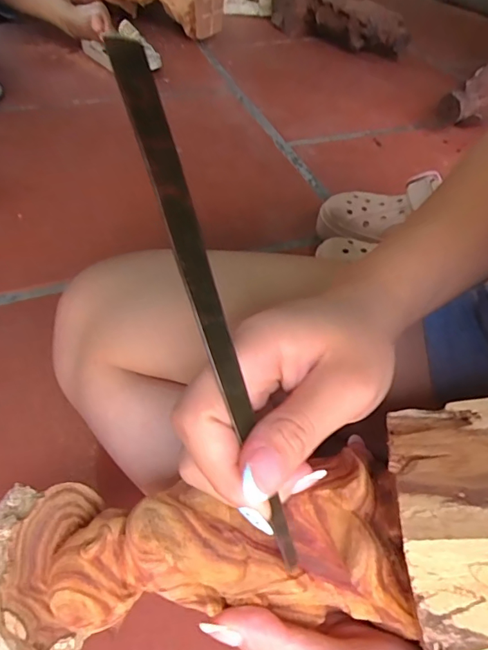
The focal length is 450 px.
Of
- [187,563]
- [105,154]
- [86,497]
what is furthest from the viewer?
[105,154]

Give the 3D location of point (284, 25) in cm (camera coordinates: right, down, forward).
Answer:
(10.9, -79.9, 119.8)

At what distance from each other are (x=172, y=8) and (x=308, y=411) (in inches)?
50.10

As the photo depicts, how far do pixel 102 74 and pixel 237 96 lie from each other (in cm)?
28.6

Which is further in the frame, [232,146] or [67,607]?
[232,146]

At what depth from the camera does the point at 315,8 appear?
1140mm

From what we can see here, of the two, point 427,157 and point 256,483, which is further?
point 427,157

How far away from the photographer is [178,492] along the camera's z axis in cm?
21.2

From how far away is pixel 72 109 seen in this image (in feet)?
2.788

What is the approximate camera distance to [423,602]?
0.137 meters

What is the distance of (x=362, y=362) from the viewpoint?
174 millimetres

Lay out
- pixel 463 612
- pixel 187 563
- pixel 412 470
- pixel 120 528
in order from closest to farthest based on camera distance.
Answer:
pixel 463 612 → pixel 412 470 → pixel 187 563 → pixel 120 528

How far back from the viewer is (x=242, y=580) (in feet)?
0.573

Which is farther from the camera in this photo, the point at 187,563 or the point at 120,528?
the point at 120,528

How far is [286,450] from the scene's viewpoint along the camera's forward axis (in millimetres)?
154

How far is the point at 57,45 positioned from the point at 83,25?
0.165m

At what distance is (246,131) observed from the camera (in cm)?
82.4

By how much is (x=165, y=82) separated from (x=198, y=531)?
93.1 cm

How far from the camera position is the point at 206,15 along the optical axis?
1070mm

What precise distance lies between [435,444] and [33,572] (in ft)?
0.619

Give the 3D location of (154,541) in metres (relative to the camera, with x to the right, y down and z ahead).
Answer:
(-0.037, 0.091, 0.189)

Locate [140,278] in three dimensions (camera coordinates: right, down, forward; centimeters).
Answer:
(-6.9, -3.1, 30.0)

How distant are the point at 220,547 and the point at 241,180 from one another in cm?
59.8
